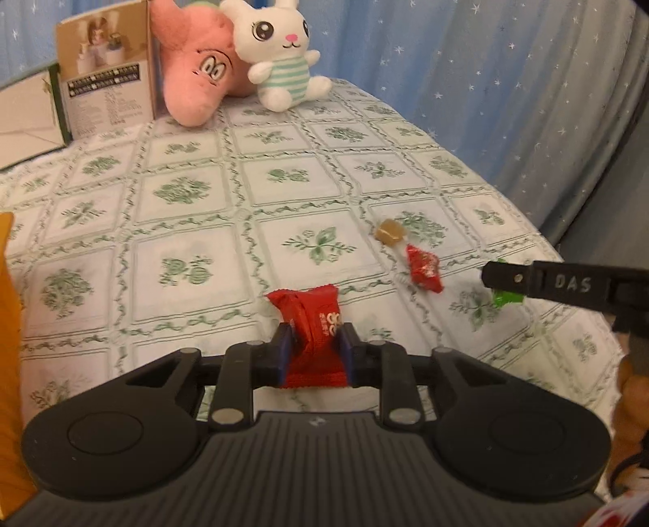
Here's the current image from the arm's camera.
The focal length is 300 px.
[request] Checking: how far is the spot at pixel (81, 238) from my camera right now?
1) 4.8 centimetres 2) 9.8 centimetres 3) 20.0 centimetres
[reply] 3) 20.0 centimetres
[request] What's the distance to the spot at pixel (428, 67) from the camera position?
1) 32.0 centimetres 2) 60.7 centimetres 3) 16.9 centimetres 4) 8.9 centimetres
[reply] 2) 60.7 centimetres
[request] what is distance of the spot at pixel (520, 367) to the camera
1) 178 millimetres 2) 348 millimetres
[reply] 1) 178 millimetres
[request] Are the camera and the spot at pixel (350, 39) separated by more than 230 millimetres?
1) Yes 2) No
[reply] 1) Yes
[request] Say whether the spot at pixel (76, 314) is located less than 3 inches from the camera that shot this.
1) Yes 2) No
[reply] 2) No
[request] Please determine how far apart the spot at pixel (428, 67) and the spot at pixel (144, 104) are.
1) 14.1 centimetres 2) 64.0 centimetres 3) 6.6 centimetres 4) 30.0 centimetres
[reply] 2) 64.0 centimetres
